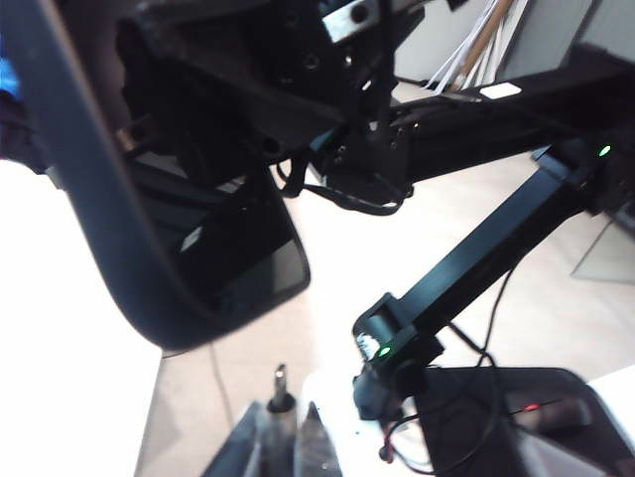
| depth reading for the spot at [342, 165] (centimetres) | 29.6 |
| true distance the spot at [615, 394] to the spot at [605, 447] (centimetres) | 10.5 |
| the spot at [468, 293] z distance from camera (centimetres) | 45.6 |
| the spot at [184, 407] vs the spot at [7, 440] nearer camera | spot at [7, 440] |
